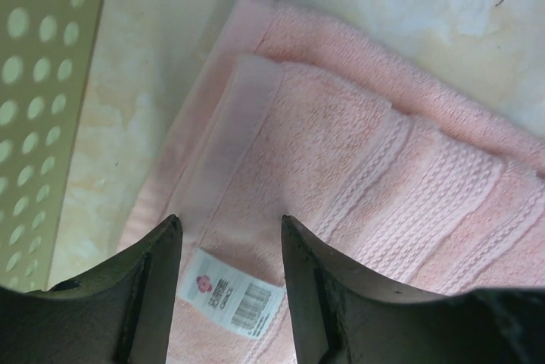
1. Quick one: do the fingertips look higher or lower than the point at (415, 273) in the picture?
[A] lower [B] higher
[B]
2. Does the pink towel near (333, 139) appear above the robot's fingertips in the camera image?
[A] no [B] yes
[B]
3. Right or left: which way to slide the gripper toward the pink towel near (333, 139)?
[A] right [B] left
[A]
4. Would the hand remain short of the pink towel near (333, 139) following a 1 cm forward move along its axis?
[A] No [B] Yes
[B]
